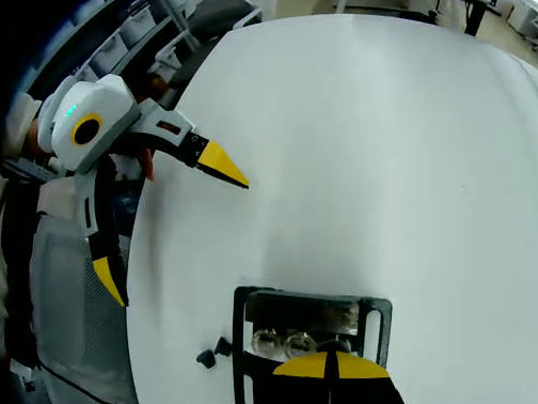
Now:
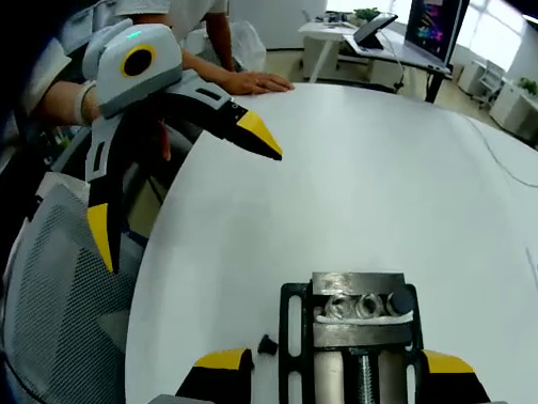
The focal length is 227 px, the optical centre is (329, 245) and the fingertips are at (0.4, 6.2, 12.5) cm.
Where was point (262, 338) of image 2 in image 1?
[219, 341]
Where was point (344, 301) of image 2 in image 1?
[272, 339]
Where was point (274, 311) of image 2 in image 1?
[230, 314]
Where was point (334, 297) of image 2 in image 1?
[262, 333]
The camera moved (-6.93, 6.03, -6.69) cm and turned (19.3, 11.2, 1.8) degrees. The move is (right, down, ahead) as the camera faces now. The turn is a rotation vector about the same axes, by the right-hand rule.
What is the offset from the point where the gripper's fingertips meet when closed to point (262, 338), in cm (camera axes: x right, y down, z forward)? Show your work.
In image 1: (219, 341)
Lens distortion: too large to triangulate
Depth by eye ≈ 18.7 cm
Right of the camera ≈ -6.1 cm
Down from the camera ≈ 8.5 cm
From the fingertips = (right, down, depth) − fingertips = (-6.1, 8.5, 18.7) − (0.4, 6.2, 12.5) = (-6.5, 2.3, 6.2) cm
Would closing now pinch that exact spot? no
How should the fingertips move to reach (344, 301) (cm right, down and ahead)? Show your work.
In image 1: (272, 339)
Lens distortion: small
Without the rotation = (272, 339) rotated by (-19.3, -11.2, -1.8) degrees = (205, 466)
Disparity in y = 466 − 301 = 165 px
Pixels from centre = 466 − 245 = 221 px
Depth = (focal length × move down − pixels from centre × move ahead) / disparity = (227 × 6.03 − 221 × (-6.69)) / 165 = (1368.81 − (-1478.49)) / 165 = 2847.3 / 165 = 17.3 cm
Right of the camera = (x − centre x) × depth / focal length = (344 − 329) × 17.3 / 227 = 1.1 cm
Down from the camera = (y − centre y) × depth / focal length = (301 − 245) × 17.3 / 227 = 4.3 cm
From the fingertips = (right, down, depth) − fingertips = (1.1, 4.3, 17.3) − (0.4, 6.2, 12.5) = (0.7, -1.9, 4.8) cm
Would closing now pinch that exact spot? no
